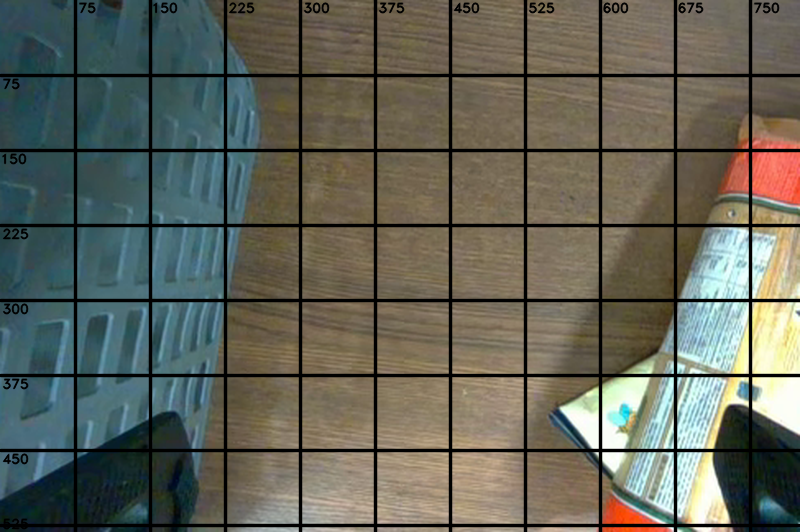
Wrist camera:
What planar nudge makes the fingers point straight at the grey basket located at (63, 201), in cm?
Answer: left 11.5, then up 1.7
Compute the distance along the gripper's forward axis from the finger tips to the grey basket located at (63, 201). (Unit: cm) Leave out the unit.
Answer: 7.5
